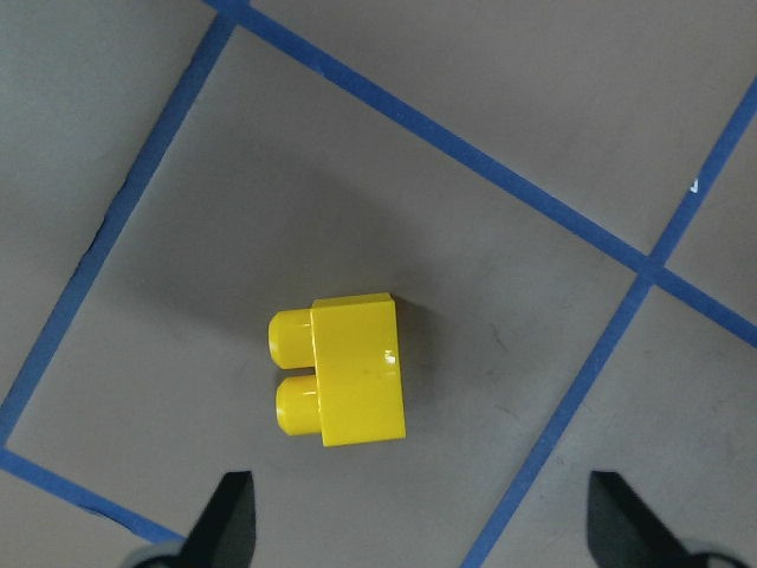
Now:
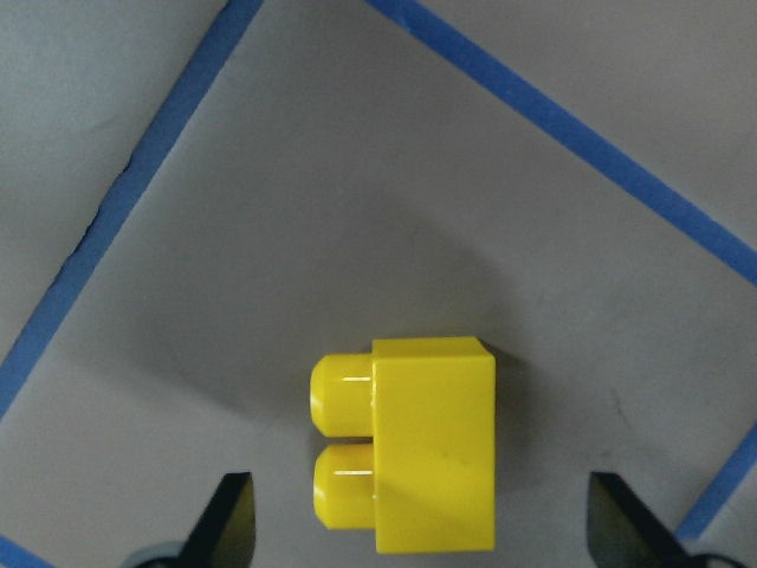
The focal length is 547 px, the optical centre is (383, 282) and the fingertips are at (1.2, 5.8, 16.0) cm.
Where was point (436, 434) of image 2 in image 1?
[359, 358]
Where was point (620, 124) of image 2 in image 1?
[481, 132]
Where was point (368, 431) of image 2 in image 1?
[311, 361]
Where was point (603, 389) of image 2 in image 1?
[484, 324]
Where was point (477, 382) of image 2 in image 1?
[384, 320]
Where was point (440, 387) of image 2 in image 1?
[360, 325]
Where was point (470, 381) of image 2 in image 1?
[379, 319]
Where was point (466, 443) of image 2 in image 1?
[380, 363]
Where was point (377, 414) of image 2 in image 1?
[316, 348]
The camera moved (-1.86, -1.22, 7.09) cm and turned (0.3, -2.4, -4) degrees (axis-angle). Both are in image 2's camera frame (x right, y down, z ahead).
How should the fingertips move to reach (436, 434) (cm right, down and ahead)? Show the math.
In image 1: (359, 358)
Lens distortion: small
With the camera's turn undone = (359, 358) rotated by (-0.3, 2.4, 4) degrees = (377, 360)
Shift in y = 360 - 434 = -74 px
Pixels from centre = 360 - 282 = 78 px
Depth = (focal length × move down - pixels from centre × move ahead) / shift = (547 × (-1.22) - 78 × 7.09) / (-74) = (-667.34 - 553.02) / (-74) = -1220.36 / (-74) = 16.5 cm
Right of the camera = (x - centre x) × depth / focal length = (436 - 383) × 16.5 / 547 = 1.6 cm
Down from the camera = (y - centre y) × depth / focal length = (434 - 282) × 16.5 / 547 = 4.6 cm
Offset = (right, down, depth) - fingertips = (1.6, 4.6, 16.5) - (1.2, 5.8, 16.0) = (0.4, -1.2, 0.5) cm
Between the fingers? maybe
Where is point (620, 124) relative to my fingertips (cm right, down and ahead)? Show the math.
In image 1: (481, 132)
Lens distortion: small
With the camera's turn undone = (481, 132) rotated by (-0.3, 2.4, 4) degrees = (515, 142)
Shift in x = 515 - 620 = -105 px
Pixels from centre = 515 - 383 = 132 px
Depth = (focal length × move right - pixels from centre × move ahead) / shift = (547 × (-1.86) - 132 × 7.09) / (-105) = (-1017.42 - 935.88) / (-105) = -1953.3 / (-105) = 18.6 cm
Right of the camera = (x - centre x) × depth / focal length = (620 - 383) × 18.6 / 547 = 8.1 cm
Down from the camera = (y - centre y) × depth / focal length = (124 - 282) × 18.6 / 547 = -5.4 cm
Offset = (right, down, depth) - fingertips = (8.1, -5.4, 18.6) - (1.2, 5.8, 16.0) = (6.9, -11.2, 2.6) cm
Between the fingers? no
